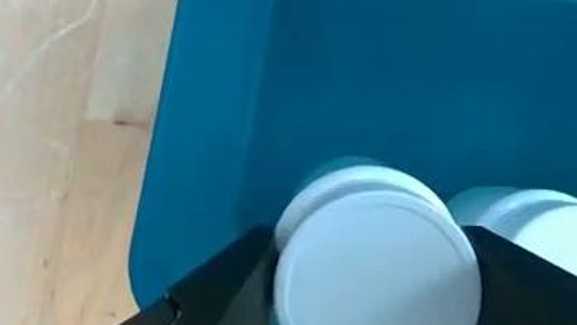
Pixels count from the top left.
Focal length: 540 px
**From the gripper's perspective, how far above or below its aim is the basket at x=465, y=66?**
2.2 cm up in the wrist view.

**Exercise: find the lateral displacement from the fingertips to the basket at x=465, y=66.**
Best guess: 3.6 cm right.

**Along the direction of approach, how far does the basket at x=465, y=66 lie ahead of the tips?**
About 8.8 cm along the axis.

